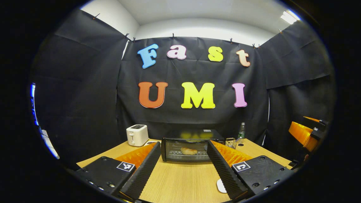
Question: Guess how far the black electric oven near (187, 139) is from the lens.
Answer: 473 mm.

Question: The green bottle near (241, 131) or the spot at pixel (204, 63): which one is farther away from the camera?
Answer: The spot at pixel (204, 63).

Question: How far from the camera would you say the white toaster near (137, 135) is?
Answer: 638 mm.

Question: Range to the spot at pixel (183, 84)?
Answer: 1000 mm.

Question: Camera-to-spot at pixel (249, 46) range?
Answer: 1021 mm.

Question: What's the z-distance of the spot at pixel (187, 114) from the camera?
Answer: 963 mm.

